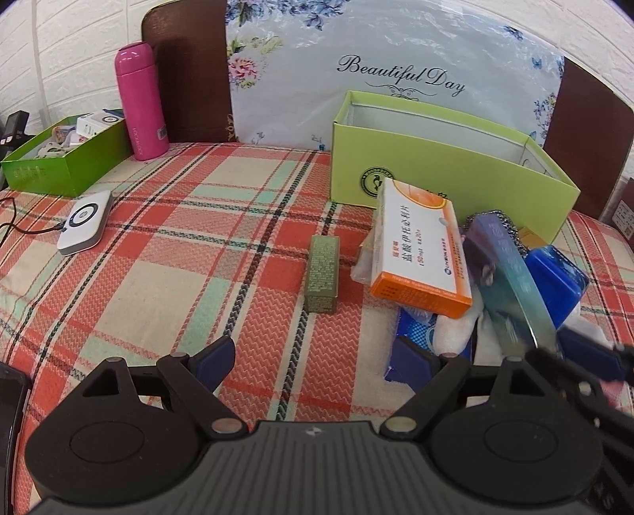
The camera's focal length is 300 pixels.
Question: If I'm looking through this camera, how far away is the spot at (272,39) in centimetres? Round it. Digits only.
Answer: 30

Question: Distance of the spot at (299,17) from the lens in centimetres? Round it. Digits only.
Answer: 28

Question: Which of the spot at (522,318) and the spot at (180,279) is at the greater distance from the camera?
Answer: spot at (180,279)

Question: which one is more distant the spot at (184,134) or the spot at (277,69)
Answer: spot at (184,134)

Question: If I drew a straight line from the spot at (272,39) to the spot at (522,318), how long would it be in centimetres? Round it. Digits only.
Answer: 41

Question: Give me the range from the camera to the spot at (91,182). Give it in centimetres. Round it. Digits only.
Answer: 34

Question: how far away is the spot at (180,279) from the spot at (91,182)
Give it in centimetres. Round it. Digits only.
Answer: 29

